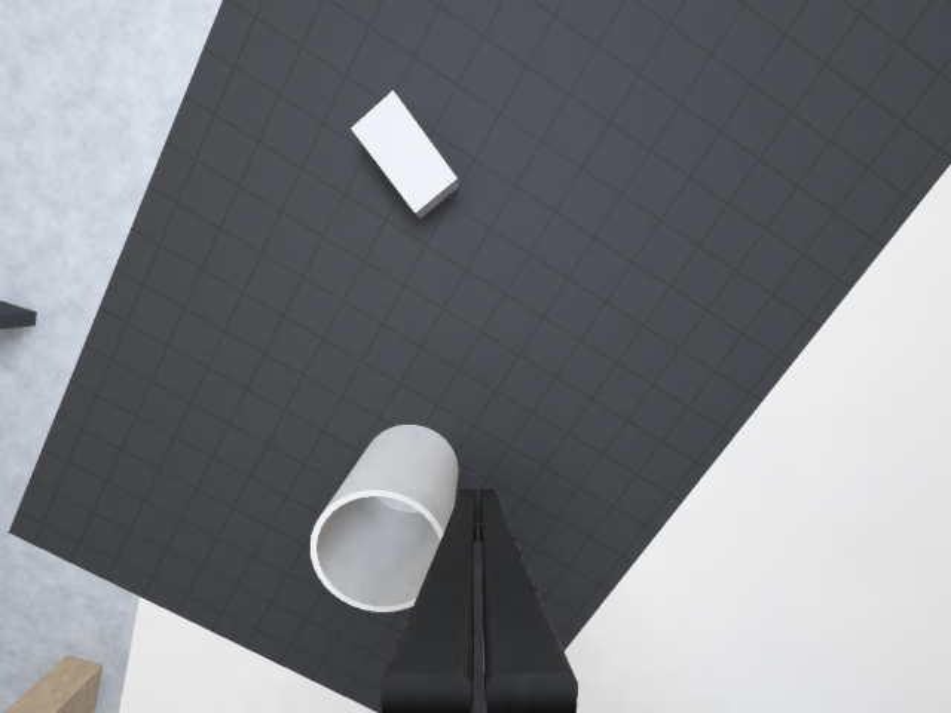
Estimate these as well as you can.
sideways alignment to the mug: left: 60 mm
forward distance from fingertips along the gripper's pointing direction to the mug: 80 mm
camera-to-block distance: 208 mm
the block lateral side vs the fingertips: left
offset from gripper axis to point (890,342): right: 266 mm; up: 40 mm
